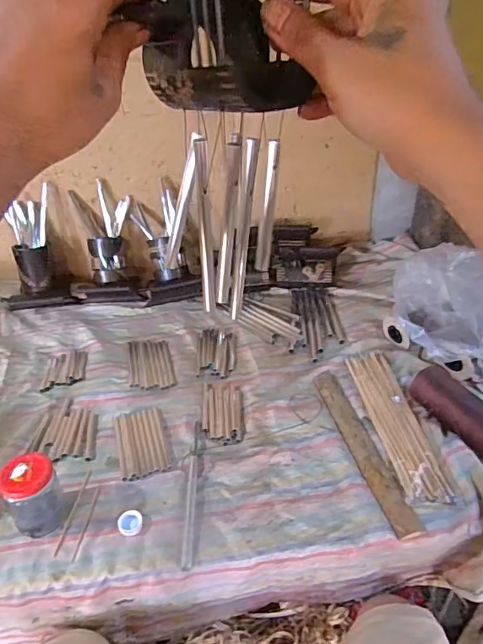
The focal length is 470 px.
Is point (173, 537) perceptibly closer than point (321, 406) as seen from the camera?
Yes

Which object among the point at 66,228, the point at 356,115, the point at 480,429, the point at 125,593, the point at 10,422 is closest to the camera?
the point at 356,115

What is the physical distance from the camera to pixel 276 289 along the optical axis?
3.567ft

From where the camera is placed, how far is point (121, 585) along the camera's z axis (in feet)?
1.855

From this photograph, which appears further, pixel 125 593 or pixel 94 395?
pixel 94 395

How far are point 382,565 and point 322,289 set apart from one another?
1.923 ft

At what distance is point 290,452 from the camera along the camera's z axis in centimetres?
71.0

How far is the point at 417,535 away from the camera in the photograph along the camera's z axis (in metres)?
0.598

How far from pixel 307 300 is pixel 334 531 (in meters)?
0.534

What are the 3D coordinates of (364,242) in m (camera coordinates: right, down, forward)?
(0.297, -0.193, 1.158)

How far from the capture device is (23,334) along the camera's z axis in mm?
974

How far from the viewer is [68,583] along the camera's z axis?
1.846 feet

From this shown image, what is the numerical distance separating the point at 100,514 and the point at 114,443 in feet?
0.399

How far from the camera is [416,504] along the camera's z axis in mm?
625

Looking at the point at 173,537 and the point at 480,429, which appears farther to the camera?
the point at 480,429

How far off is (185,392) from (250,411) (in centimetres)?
12.1

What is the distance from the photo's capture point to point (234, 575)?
0.586 meters

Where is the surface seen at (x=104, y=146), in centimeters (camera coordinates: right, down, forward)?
(-29.2, -37.3, 100.7)

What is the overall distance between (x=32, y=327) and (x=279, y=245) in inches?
22.26

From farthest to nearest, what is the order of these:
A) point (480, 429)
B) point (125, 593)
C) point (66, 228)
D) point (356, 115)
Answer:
point (66, 228) > point (480, 429) > point (125, 593) > point (356, 115)

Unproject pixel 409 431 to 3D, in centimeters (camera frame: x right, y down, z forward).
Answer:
(25.2, 16.5, 71.9)

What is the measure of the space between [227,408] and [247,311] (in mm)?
290

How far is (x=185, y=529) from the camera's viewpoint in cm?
60.4
